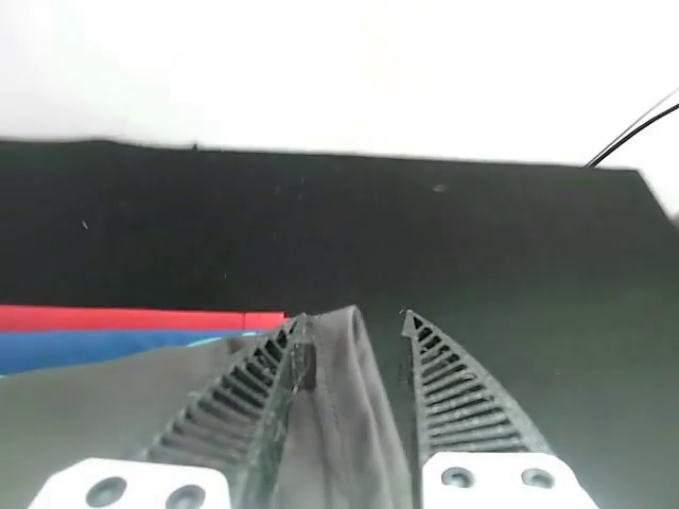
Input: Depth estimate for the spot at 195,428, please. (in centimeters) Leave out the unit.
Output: 8.8
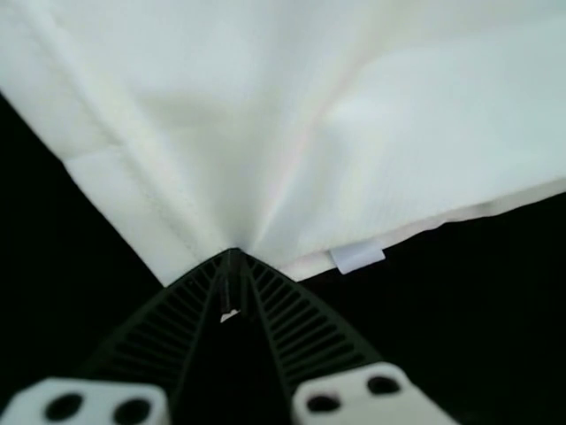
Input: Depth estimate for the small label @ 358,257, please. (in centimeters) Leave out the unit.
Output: 15.9
